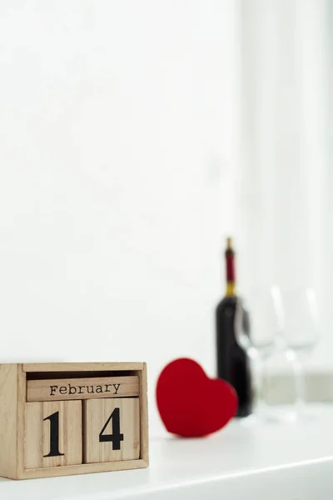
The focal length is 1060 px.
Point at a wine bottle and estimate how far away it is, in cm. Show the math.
Position in the image: (229, 342)
Edges: (227, 239), (239, 416)
Apparent span = sqrt((239 - 227)^2 + (416 - 239)^2) = 177 px
Physical span: about 27.2 cm
Depth = focal length * physical span / apparent span = 1060 * 27.2 / 177 = 162.9 cm
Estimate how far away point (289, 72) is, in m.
2.205
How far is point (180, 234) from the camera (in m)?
1.680
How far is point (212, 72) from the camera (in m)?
1.781
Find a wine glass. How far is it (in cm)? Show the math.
Position in the image: (260, 336)
Edges: (258, 419), (260, 289)
Apparent span = sqrt((260 - 258)^2 + (419 - 289)^2) = 130 px
Physical span: about 19.7 cm
Depth = focal length * physical span / apparent span = 1060 * 19.7 / 130 = 160.6 cm
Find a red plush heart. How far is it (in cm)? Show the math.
Position in the image: (193, 400)
Edges: (159, 377), (227, 422)
Apparent span = sqrt((227 - 159)^2 + (422 - 377)^2) = 82 px
Physical span: about 10.4 cm
Depth = focal length * physical span / apparent span = 1060 * 10.4 / 82 = 134.4 cm
